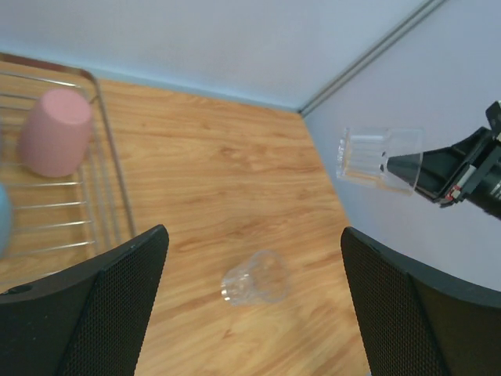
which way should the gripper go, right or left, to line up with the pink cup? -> left
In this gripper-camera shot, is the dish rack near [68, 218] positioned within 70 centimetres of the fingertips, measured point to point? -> Yes
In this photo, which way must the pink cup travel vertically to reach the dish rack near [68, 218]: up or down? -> down
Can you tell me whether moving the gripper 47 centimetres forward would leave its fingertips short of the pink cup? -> No
